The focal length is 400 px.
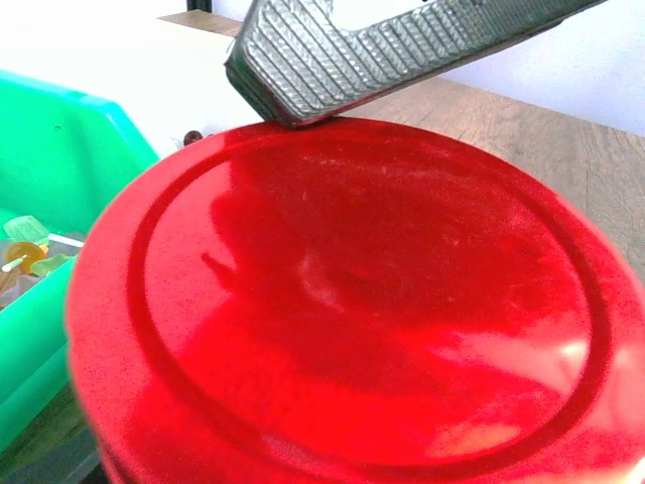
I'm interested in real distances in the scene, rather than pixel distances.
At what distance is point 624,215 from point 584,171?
6.9 cm

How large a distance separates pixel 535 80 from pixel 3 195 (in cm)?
57.4

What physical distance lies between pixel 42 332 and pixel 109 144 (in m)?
0.081

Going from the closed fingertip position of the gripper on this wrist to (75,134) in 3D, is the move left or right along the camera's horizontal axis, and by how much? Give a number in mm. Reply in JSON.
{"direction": "left", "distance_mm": 107}

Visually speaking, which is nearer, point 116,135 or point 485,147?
point 116,135

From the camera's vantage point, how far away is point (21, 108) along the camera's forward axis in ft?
0.549

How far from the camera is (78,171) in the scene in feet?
0.584

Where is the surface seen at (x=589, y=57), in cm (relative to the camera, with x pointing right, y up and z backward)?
(32.3, 23.1, -48.1)

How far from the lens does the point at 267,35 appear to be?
0.173ft

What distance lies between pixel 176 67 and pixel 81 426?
22.6 centimetres

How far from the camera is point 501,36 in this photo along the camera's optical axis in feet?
0.203

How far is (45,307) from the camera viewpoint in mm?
125

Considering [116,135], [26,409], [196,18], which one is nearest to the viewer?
[26,409]

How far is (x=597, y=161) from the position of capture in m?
0.386

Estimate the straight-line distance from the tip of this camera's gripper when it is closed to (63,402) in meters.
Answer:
0.112

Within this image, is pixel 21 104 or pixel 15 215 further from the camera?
pixel 15 215

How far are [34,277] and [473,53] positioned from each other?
191 millimetres

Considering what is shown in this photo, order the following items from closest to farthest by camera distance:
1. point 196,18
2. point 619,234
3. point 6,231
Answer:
point 6,231 < point 619,234 < point 196,18

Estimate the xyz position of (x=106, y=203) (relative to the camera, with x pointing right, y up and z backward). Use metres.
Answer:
(-0.103, 0.020, -0.184)

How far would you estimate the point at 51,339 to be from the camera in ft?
0.402

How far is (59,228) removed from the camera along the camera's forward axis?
203mm

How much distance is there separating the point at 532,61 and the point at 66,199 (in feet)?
1.793

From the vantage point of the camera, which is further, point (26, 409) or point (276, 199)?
point (26, 409)

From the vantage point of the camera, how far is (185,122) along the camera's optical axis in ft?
0.935

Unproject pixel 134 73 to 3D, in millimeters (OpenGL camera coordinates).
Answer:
(-137, 123, -278)

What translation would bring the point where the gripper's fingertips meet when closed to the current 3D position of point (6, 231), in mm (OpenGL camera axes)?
(-161, 42, -101)

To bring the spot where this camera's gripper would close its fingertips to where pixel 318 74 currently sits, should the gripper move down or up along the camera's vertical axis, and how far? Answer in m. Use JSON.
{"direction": "up", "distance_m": 0.059}
